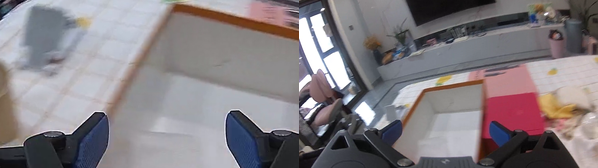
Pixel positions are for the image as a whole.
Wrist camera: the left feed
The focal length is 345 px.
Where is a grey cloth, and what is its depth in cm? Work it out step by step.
Position in the image: (48, 38)
Edge pixels: (47, 71), (58, 8)
Span in the image = sqrt((58 - 47)**2 + (71 - 8)**2) = 64 px
Actual span ~ 9.6 cm
Depth = focal length * actual span / span in the image = 345 * 9.6 / 64 = 51.8 cm
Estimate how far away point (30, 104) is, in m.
0.43
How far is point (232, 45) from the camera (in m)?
0.45
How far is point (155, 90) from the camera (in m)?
0.45
